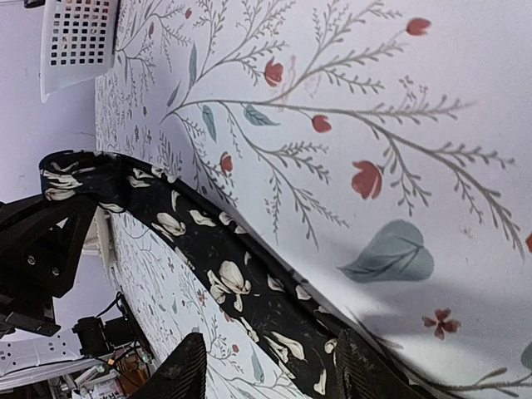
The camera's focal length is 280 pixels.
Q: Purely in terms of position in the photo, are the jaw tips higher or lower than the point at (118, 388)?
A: higher
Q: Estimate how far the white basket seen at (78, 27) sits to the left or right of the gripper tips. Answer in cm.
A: 24.6 cm left
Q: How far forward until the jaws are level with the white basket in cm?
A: 27.5 cm
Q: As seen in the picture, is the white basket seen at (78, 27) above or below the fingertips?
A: above
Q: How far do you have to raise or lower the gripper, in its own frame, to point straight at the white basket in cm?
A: 17.5 cm up
